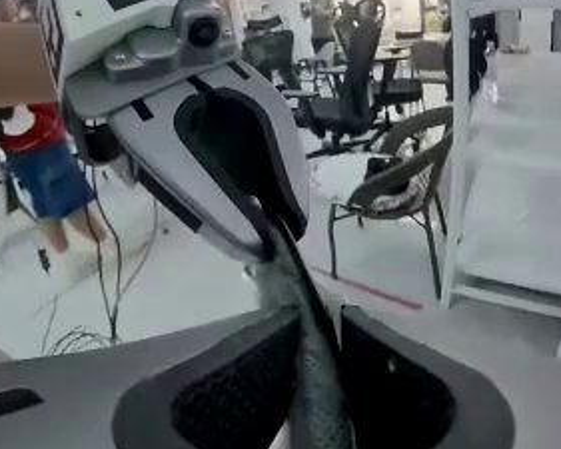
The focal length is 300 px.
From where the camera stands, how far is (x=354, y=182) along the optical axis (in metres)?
1.072

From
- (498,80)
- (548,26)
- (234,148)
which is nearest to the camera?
(234,148)

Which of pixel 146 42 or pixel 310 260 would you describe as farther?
pixel 310 260

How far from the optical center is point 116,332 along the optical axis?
130.7 centimetres

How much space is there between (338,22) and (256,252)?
6.996ft

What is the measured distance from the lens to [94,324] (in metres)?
1.350

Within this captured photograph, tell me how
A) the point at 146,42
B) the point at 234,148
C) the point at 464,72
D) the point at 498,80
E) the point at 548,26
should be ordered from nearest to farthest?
1. the point at 146,42
2. the point at 234,148
3. the point at 464,72
4. the point at 498,80
5. the point at 548,26

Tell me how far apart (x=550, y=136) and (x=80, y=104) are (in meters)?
1.063

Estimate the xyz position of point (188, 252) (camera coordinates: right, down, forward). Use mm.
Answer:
(-499, 159, 1657)

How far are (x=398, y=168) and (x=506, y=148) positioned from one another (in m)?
0.319

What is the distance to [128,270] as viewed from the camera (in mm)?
1639

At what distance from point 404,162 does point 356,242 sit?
28.18 inches

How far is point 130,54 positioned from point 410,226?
1.481 m

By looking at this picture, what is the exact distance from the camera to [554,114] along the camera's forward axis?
751mm

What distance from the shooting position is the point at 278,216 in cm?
15.6

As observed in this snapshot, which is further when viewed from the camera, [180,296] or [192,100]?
[180,296]

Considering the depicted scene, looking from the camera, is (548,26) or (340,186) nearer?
(340,186)

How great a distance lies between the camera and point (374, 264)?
1.304 m

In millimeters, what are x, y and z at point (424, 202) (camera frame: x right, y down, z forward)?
(481, -63, 945)

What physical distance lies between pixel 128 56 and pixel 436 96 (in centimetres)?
314.4

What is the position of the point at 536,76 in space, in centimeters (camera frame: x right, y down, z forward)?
(127.3, -69.2, 106.5)

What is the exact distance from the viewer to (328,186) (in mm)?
1094

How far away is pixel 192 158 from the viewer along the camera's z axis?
0.137m
